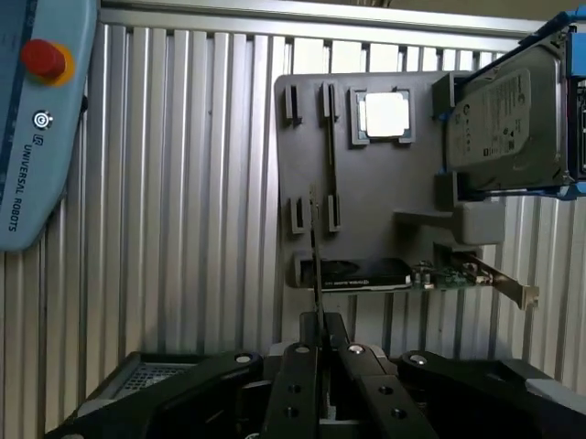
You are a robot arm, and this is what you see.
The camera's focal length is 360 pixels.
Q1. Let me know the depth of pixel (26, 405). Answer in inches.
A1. 14.2 inches

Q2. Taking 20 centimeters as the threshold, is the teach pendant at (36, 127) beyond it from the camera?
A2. Yes

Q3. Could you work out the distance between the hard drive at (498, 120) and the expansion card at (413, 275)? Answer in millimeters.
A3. 143 millimeters

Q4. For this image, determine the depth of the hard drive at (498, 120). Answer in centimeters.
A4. 28.6 centimeters

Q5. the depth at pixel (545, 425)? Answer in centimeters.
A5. 7.2 centimeters

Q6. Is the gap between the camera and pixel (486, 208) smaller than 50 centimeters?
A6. Yes

